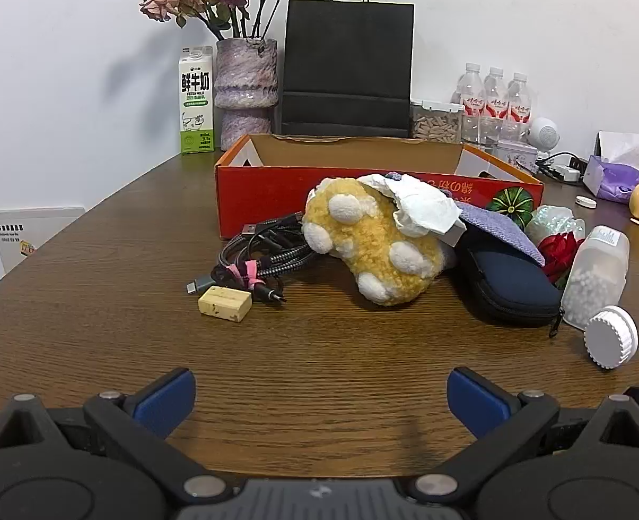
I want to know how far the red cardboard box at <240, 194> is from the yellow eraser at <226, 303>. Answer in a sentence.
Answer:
They're about 123 mm apart.
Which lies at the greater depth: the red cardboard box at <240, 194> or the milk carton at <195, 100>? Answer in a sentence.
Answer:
The milk carton, it's more distant.
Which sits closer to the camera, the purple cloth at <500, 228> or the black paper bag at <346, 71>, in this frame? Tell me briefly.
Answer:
Closer: the purple cloth
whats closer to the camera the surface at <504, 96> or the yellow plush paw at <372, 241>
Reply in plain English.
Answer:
The yellow plush paw at <372, 241>, by the look of it.
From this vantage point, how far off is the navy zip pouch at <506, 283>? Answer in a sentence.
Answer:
The depth is 258 mm.
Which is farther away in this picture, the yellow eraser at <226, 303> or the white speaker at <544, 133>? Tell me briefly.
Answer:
Looks like the white speaker.
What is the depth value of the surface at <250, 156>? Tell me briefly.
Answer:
Looks like 500 mm.
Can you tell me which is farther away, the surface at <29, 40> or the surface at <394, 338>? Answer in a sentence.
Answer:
The surface at <29, 40> is more distant.
